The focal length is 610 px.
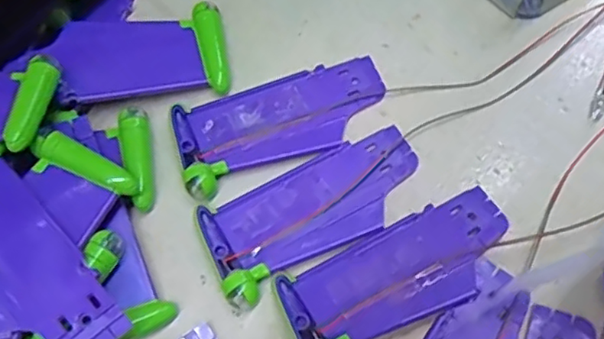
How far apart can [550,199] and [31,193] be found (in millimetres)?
196

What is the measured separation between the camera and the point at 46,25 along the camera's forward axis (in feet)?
0.864

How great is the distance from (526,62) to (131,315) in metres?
0.191

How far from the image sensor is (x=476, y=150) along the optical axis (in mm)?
249

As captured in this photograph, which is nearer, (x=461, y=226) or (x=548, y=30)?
(x=461, y=226)

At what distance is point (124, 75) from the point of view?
10.07 inches

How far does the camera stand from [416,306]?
0.217 metres

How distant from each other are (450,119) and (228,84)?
95 millimetres

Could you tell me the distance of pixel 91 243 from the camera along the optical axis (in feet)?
0.711

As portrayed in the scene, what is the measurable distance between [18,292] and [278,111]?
11.9 centimetres

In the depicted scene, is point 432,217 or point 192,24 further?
point 192,24

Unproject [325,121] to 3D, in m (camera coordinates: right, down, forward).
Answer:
(0.010, -0.020, 0.253)

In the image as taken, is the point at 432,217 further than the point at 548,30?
No

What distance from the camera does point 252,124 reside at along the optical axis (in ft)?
0.831

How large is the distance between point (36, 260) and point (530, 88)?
205 mm

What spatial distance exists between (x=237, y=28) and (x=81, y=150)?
89 mm

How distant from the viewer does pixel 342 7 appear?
0.913 feet

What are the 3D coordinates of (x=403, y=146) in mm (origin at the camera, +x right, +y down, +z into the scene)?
(41, -9, 248)

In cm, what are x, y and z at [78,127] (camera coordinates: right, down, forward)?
(-9.0, -1.7, 24.6)

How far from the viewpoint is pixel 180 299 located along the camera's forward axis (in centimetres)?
23.1

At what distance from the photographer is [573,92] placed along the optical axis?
257 mm
